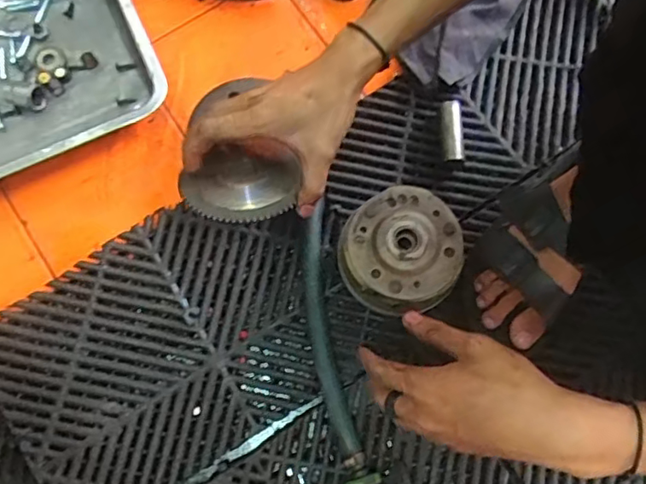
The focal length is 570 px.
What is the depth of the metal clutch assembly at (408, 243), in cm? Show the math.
Endpoints: (399, 185), (399, 316)
Actual size ~ 13.4 cm
Size in pixels = 316 - 185 = 131 px
Distance = focal length * actual size / size in pixels = 570 * 13.4 / 131 = 58.3 cm
